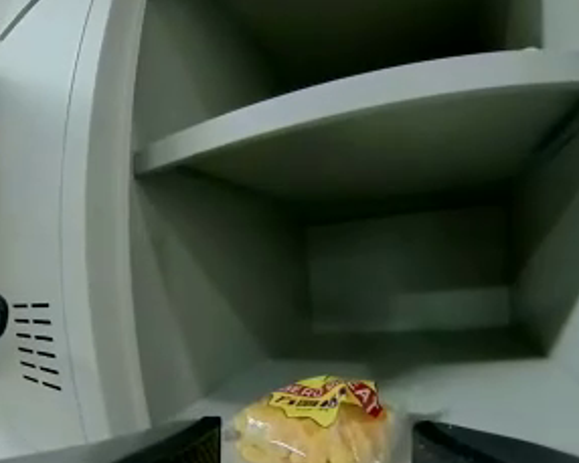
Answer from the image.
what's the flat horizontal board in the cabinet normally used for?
holding or storing things
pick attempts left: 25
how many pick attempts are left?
There are 25 pick attempts left.
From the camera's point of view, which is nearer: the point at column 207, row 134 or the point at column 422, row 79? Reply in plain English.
The nearer one is the point at column 422, row 79.
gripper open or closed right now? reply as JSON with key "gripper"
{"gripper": "open"}
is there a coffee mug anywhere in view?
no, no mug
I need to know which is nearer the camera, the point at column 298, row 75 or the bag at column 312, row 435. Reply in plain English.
Going with the bag at column 312, row 435.
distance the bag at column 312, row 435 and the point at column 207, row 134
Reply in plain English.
Approximately 7.3 in.
